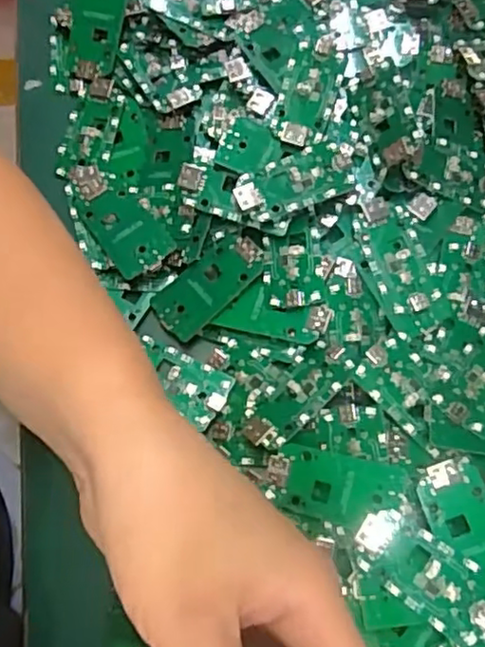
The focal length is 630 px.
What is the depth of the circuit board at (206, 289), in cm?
33.3
